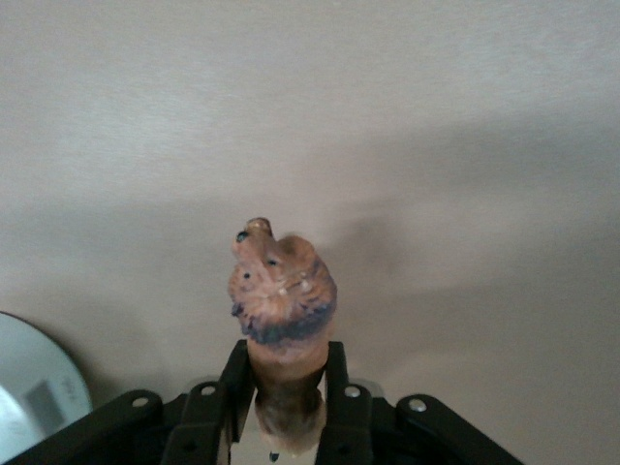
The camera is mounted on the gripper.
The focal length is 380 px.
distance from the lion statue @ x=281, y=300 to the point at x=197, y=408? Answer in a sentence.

The direct distance between the lion statue @ x=281, y=300 and the point at x=197, y=408 works out to 1.7in.

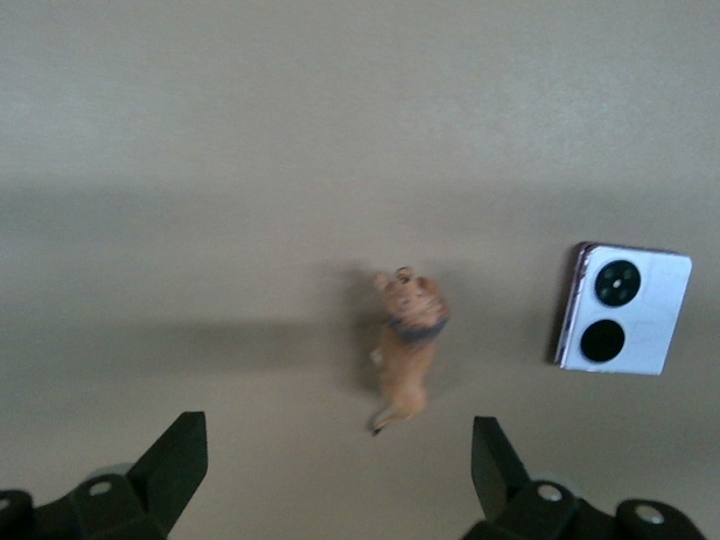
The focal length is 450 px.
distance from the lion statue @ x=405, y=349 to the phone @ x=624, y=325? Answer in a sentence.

The direct distance between the lion statue @ x=405, y=349 and the phone @ x=624, y=325 works out to 6.3in.

